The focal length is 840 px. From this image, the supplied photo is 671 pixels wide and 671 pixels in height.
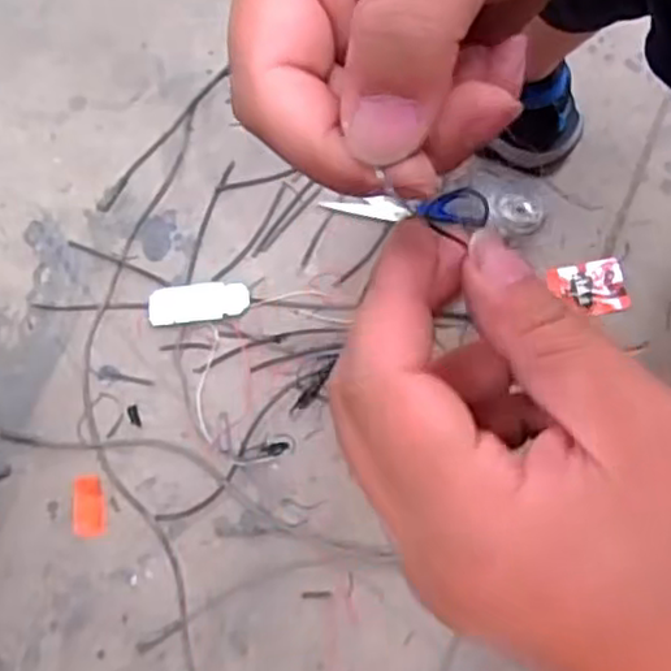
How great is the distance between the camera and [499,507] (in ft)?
0.555

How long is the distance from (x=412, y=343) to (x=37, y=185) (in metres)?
0.754

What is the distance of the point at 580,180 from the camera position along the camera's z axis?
0.797 m

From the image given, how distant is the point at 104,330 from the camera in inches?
32.05

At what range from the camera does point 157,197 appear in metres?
0.830

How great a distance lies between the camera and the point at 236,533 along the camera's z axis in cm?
75.9

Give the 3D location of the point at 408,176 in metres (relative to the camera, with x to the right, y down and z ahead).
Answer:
(0.016, -0.034, 0.176)

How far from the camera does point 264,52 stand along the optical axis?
0.181 meters

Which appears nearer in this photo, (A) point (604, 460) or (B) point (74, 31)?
(A) point (604, 460)

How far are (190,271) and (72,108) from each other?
0.732ft

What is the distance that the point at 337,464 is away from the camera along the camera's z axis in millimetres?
760

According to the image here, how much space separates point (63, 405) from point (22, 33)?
0.405 meters

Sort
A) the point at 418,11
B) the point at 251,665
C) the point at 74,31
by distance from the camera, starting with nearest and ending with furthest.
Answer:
the point at 418,11
the point at 251,665
the point at 74,31

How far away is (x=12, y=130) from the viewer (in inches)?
34.26

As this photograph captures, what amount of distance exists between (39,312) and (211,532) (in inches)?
10.37

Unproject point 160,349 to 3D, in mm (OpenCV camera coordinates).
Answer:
(-158, 9, 803)

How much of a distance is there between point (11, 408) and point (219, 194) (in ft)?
0.882

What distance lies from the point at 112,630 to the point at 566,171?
575 mm

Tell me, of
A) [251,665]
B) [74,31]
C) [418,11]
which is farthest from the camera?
[74,31]

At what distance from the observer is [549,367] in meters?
0.186

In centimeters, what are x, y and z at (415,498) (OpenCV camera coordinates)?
(1.7, 3.2, 17.3)

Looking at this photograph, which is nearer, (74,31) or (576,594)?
(576,594)

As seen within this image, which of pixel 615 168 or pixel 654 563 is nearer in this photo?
pixel 654 563
